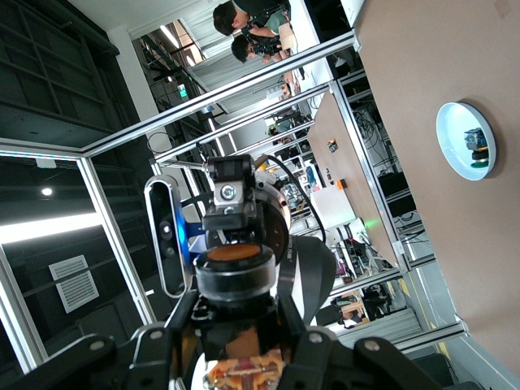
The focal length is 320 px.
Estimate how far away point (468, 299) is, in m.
1.03
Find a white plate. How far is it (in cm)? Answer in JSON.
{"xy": [457, 118], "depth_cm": 68.7}
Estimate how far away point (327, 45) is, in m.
1.15
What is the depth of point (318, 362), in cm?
10.0
